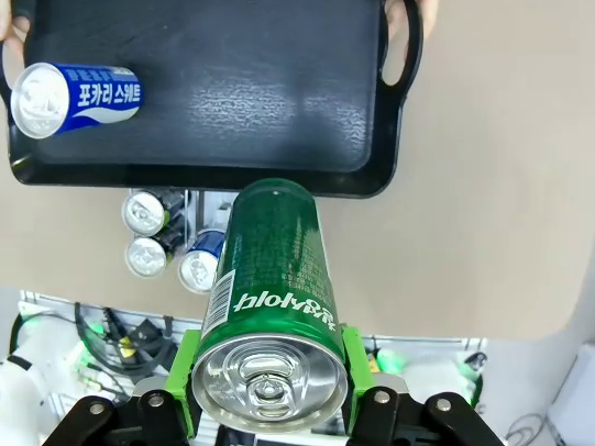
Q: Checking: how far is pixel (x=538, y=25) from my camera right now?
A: 45.6 cm
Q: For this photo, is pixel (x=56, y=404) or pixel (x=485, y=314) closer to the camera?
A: pixel (x=485, y=314)
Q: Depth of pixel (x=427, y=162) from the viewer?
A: 52.1 cm
